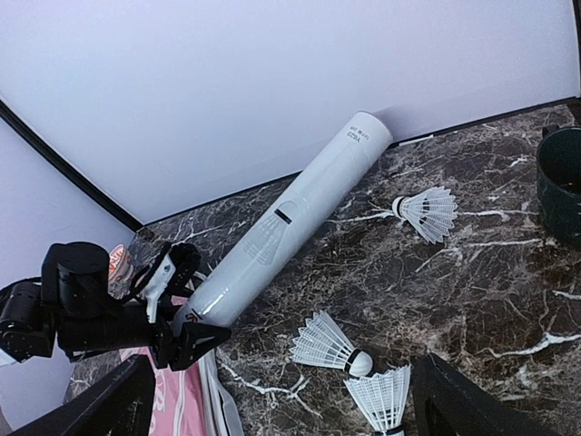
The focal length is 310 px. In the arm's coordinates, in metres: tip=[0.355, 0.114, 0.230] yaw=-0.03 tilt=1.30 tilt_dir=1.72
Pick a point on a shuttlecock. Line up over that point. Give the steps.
Shuttlecock: at (321, 345)
Spot straight below the gripper: (417, 424)
Gap right in the picture: about -0.073 m
Gap up in the picture: about 0.091 m
Picture right, in the arm's axes = (cos(yaw), sin(yaw)) = (cos(-0.03), sin(-0.03)) = (1.000, -0.030)
Picture up, in the arm's axes = (-sin(yaw), cos(yaw)) = (0.030, 1.000)
Move = gap right * picture right + gap up * picture up = -0.073 * (1.000, -0.030) + 0.091 * (0.030, 1.000) = (-0.070, 0.093) m
Target = tip + move = (0.355, 0.114) + (-0.070, 0.093) = (0.285, 0.207) m
Distance to move = sqrt((-0.070)^2 + 0.093^2) = 0.116 m
Already lined up (within 0.02 m)? 0.116 >= 0.02, so no
